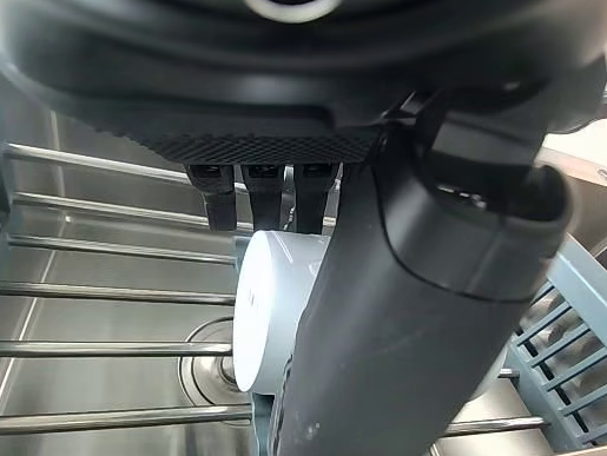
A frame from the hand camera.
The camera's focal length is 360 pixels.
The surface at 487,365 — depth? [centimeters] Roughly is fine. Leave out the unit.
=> 7
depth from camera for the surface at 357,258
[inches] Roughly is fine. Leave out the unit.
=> 3
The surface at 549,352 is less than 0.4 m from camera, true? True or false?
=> True.
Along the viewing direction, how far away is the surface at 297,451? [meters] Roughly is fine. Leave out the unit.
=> 0.10
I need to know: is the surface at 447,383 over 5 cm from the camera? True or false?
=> True.
